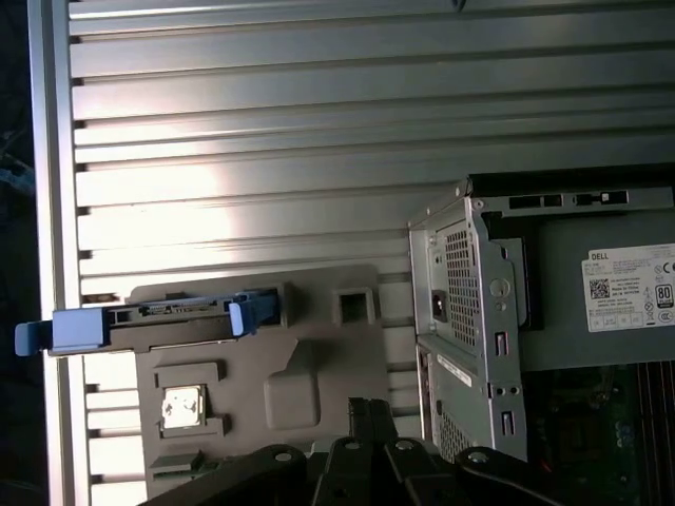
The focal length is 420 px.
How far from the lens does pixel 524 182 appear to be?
207 mm

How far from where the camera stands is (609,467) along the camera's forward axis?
352 millimetres

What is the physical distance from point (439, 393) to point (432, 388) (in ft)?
0.053

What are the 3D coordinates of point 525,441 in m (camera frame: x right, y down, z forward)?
(0.090, 0.087, 0.198)

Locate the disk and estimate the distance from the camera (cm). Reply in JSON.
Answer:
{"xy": [159, 317], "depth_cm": 21.7}

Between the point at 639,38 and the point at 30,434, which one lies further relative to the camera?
the point at 30,434

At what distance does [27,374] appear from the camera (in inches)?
45.75

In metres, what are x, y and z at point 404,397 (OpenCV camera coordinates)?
(0.060, 0.124, 0.371)

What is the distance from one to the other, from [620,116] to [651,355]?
26.8cm

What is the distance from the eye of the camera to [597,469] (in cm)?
35.1

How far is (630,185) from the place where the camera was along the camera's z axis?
20.8 centimetres

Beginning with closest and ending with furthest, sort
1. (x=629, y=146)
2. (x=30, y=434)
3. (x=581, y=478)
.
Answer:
(x=581, y=478)
(x=629, y=146)
(x=30, y=434)

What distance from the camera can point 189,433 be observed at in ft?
1.150

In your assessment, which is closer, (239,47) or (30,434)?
(239,47)

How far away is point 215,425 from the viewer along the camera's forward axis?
0.351 metres

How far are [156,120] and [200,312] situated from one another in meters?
0.242

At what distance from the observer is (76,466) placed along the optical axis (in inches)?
14.38

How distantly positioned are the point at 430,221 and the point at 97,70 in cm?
33.2
